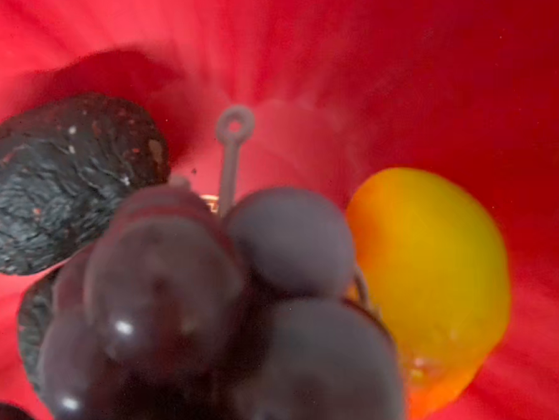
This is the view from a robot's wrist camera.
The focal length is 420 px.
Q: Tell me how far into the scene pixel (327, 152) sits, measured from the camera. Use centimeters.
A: Pixel (327, 152) appears at a camera distance of 14.7 centimeters.
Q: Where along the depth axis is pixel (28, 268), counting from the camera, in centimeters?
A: Pixel (28, 268) sits 12.3 centimeters from the camera.
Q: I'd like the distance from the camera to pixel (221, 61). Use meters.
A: The camera is separated from pixel (221, 61) by 0.139 meters.
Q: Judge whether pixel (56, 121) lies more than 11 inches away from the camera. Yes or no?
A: No.
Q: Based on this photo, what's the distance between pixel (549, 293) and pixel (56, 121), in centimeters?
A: The vector from pixel (549, 293) to pixel (56, 121) has a length of 13.7 centimeters.
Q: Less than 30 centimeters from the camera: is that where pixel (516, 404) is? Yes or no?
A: Yes.
